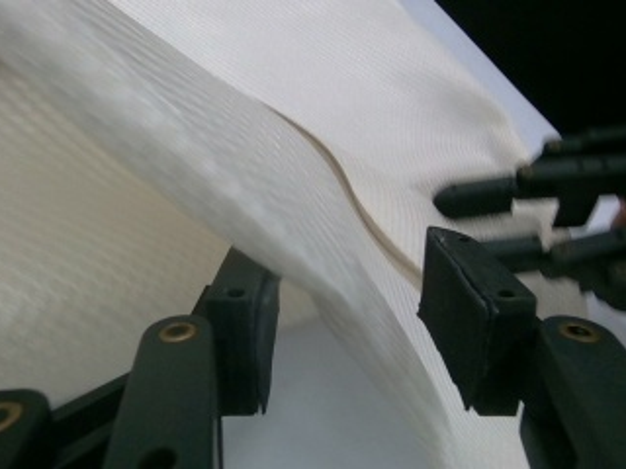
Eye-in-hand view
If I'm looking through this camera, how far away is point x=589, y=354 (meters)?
0.063 m
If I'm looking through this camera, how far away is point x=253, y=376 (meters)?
0.075 m
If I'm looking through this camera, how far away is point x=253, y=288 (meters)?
0.077 m
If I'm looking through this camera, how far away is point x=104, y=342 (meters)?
0.124 m
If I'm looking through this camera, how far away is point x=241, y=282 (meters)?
0.080 m
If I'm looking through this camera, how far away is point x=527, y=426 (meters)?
0.070 m
